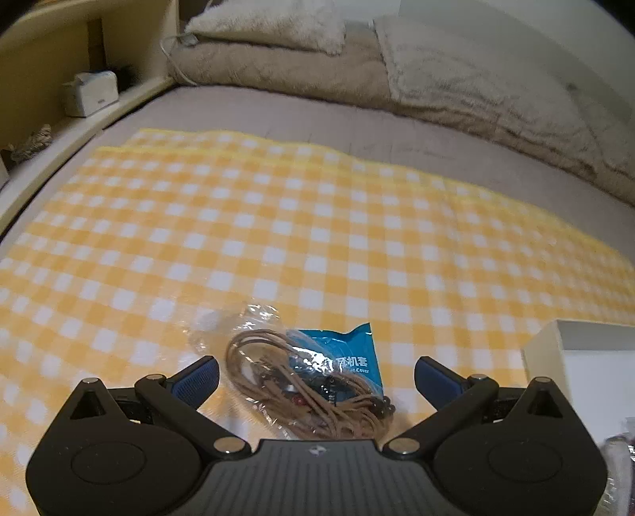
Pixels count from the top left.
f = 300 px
The folded quilt seen at (457,79) has a depth from the camera of 0.499m.
When the blue card seen at (362,347) and the yellow checked cloth seen at (278,222) are compared by distance to the camera, the closer is the blue card.
Comparing pixel (290,168) with pixel (427,328), the nearer to the camera is pixel (427,328).
For pixel (96,391) versus pixel (339,106), the deeper object is pixel (339,106).
Of the two, pixel (535,274) and pixel (370,329), the one nearest the camera is pixel (370,329).
From the viewpoint of this photo, pixel (565,247) is 0.336m away.
The direct distance between the folded quilt seen at (457,79) and the yellow checked cloth seen at (278,222) works out to 0.591m.
